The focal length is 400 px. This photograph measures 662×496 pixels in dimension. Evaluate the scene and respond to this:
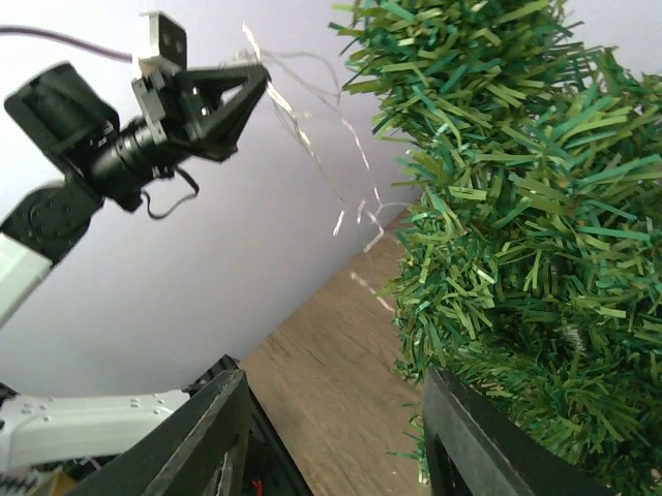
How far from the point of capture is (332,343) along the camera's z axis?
0.695 m

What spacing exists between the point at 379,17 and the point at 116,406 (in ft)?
1.651

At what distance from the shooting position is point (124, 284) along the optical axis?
0.727 m

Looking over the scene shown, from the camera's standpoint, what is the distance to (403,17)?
0.355ft

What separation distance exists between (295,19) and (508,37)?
0.774m

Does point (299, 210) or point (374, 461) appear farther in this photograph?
point (299, 210)

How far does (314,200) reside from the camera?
2.880 feet

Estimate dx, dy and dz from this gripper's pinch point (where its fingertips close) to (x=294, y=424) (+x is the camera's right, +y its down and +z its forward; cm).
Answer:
(-5.4, 23.0, 50.8)

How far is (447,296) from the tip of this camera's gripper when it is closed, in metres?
0.074

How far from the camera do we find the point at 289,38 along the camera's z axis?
77.7 cm

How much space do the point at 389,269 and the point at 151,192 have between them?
17.94 inches

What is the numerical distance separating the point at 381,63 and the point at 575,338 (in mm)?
163

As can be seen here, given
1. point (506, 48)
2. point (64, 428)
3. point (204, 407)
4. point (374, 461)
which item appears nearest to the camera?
point (204, 407)

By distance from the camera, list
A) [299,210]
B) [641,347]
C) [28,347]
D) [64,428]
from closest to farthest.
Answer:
[641,347] < [64,428] < [28,347] < [299,210]

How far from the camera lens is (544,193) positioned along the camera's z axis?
0.124 metres

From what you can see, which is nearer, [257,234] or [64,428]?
[64,428]

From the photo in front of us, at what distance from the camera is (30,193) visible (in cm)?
38.4

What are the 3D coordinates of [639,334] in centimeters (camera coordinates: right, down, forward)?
(11.2, 3.1, 14.4)

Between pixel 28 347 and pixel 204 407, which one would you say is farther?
pixel 28 347

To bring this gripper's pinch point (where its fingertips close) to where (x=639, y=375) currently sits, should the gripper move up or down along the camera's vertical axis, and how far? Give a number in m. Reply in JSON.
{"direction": "down", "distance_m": 0.020}

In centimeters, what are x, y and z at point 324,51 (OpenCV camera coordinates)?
(-1.0, -40.0, 81.6)

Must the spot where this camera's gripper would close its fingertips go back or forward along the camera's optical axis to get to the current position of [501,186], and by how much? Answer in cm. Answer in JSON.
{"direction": "forward", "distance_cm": 4.2}

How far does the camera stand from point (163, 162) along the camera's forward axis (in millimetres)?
383

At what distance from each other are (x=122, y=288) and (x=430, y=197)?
71.4 cm

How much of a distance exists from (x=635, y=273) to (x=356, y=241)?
2.737 feet

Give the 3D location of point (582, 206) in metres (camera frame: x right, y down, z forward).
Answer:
(0.079, -0.013, 0.124)

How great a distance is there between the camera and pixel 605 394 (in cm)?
13.5
